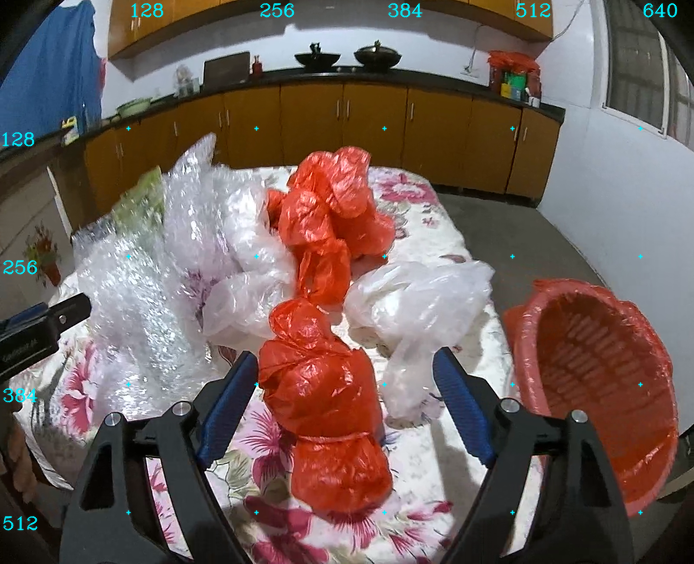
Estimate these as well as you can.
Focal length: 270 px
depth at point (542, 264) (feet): 4
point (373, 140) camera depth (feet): 5
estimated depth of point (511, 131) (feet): 4
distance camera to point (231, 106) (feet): 4
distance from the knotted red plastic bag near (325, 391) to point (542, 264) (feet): 5
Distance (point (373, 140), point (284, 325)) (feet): 5
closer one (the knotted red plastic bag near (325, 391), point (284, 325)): knotted red plastic bag near (325, 391)
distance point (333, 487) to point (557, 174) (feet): 7
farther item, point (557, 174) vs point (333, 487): point (557, 174)
